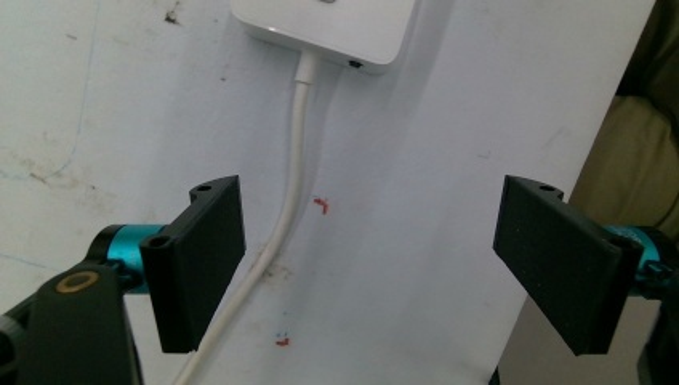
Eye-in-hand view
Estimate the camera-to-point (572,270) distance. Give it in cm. 7.7
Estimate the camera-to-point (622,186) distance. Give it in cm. 31.7
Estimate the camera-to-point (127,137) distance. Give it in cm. 20.6
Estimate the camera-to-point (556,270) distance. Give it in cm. 8.2
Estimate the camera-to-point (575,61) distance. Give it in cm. 20.0
